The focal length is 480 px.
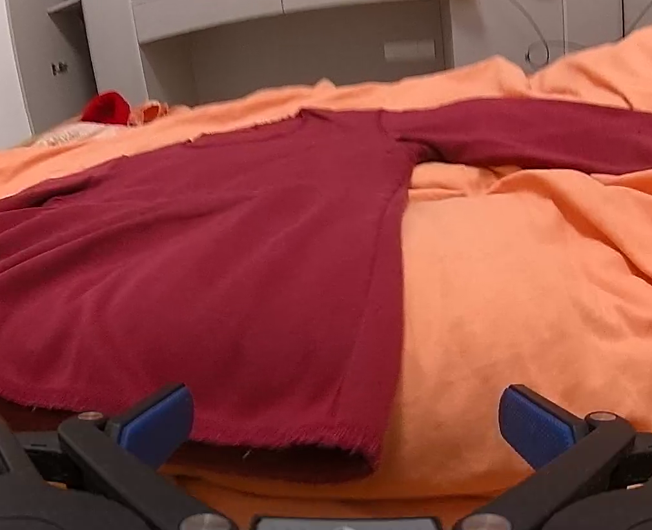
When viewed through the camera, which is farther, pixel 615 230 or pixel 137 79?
pixel 137 79

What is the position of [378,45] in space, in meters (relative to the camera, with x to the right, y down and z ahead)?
(0.278, -1.204, 2.405)

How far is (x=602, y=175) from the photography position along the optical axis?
33.4cm

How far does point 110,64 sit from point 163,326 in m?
2.365

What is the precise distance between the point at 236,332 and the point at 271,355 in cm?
1.9

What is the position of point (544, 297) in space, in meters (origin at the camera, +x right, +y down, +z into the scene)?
(0.102, 0.015, 0.206)

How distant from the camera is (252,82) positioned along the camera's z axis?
2.599 meters

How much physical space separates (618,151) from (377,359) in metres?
0.321

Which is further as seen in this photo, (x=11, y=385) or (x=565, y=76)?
(x=565, y=76)

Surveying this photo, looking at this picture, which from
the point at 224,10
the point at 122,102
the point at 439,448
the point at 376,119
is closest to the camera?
the point at 439,448

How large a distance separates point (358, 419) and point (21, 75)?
8.349 feet

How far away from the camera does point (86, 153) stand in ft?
2.313

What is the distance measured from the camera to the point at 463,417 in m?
0.183

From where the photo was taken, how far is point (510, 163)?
0.393 m

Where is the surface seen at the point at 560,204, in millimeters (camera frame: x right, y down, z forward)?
(156, -41, 290)

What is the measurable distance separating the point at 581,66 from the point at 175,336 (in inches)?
27.38

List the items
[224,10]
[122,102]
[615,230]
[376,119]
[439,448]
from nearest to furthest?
[439,448] < [615,230] < [376,119] < [122,102] < [224,10]

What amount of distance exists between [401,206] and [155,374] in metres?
0.180

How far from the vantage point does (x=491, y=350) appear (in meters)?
0.191

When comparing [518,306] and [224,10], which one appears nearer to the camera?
[518,306]

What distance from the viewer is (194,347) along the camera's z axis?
194 mm

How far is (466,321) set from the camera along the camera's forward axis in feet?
0.661

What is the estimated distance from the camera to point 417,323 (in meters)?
0.206
